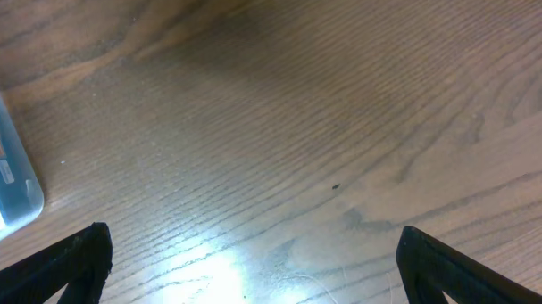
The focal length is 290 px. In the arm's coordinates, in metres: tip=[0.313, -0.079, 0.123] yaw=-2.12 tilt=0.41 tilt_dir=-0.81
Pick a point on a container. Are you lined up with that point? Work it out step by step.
Container: pixel (7, 196)
Going straight down, the gripper lands at: (235, 181)
Gap right in the image: about -0.149 m
Gap up in the image: about -0.003 m
Image right, in the arm's axes = (cos(yaw), sin(yaw)) = (cos(-2.12), sin(-2.12)) = (-0.522, -0.853)
Image up, in the arm's axes = (-sin(yaw), cos(yaw)) = (0.853, -0.522)
Move = gap right * image right + gap up * image up = -0.149 * (-0.522, -0.853) + (-0.003) * (0.853, -0.522) = (0.075, 0.129) m
Goal = tip + move = (0.313, -0.079) + (0.075, 0.129) = (0.388, 0.050) m
Distance to move = sqrt(0.075^2 + 0.129^2) = 0.149 m
Lined up (within 0.02 m)? 0.149 >= 0.02, so no
